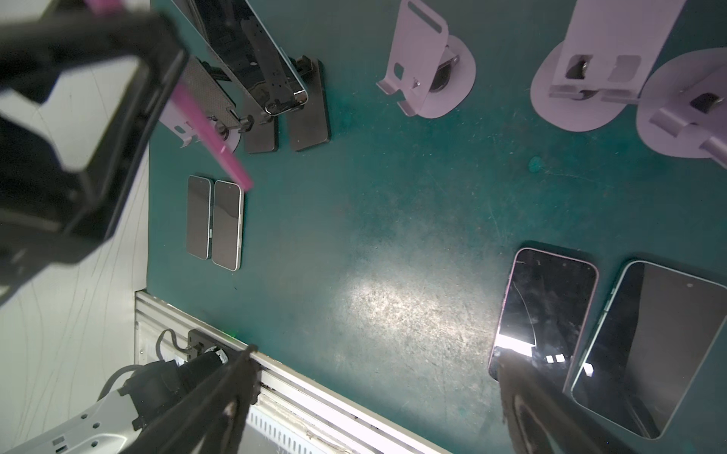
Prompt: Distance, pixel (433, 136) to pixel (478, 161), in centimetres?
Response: Around 6.0 cm.

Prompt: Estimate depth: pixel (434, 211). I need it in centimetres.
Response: Around 31.0 cm.

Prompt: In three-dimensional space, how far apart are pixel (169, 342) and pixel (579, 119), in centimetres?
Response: Around 80.9 cm.

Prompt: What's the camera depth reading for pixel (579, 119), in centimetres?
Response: Around 24.6 cm.

